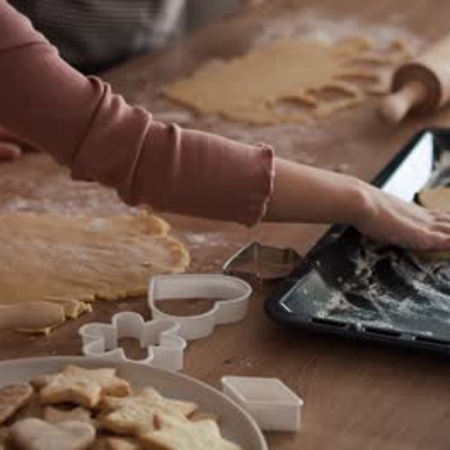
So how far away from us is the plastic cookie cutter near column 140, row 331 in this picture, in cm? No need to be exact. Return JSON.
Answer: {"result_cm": 146}
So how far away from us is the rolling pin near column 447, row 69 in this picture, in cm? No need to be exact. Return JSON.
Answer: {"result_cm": 199}
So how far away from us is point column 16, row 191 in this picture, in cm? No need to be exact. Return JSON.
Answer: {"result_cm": 175}
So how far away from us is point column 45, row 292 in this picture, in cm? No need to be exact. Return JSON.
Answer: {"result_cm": 152}
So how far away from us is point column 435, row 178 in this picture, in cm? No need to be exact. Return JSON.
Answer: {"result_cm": 180}
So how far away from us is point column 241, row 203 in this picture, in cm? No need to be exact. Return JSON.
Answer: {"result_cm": 153}
